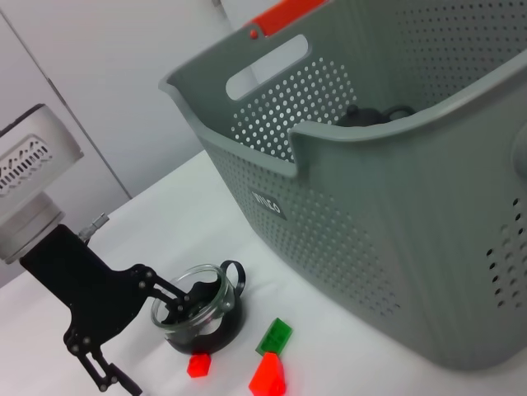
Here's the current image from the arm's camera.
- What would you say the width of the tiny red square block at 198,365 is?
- 19 mm
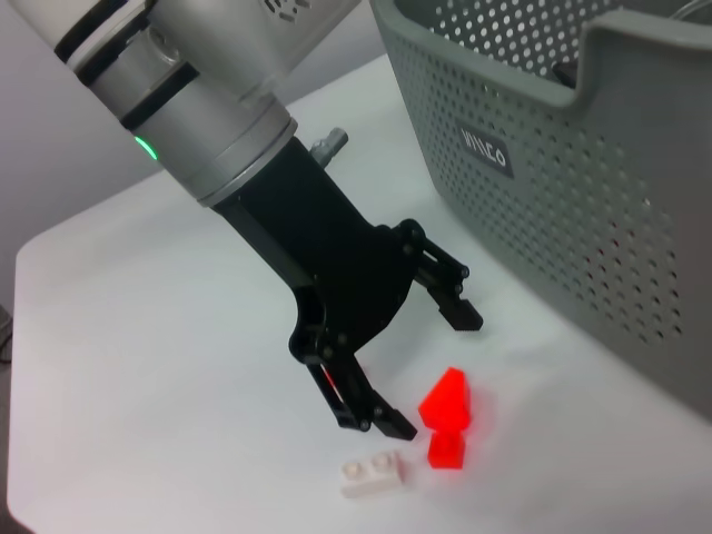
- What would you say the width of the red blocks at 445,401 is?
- 26 mm
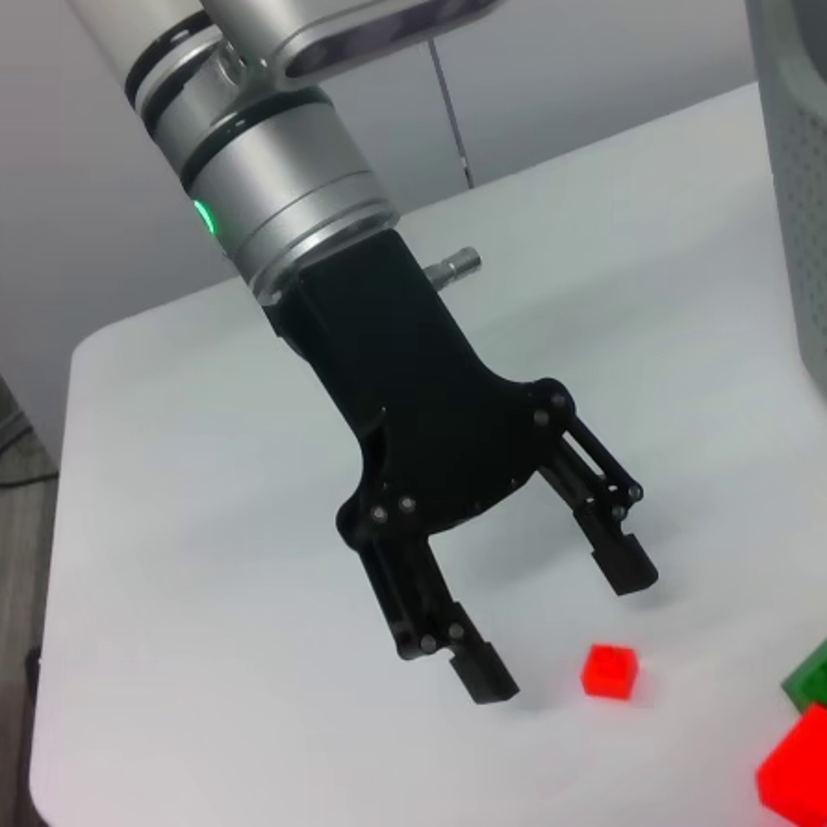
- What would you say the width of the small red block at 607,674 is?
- 18 mm
